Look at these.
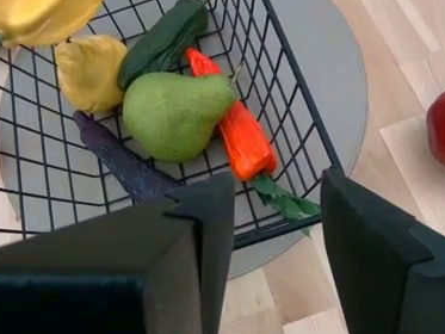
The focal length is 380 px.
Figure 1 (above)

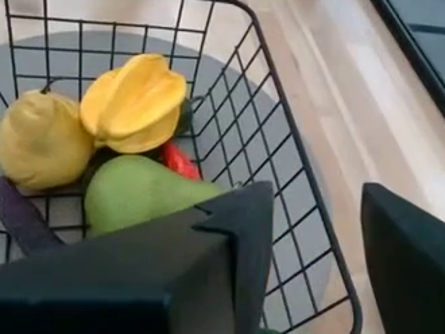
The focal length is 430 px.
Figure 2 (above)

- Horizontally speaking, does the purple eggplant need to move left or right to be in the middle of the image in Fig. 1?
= right
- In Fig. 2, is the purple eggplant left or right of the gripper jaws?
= left
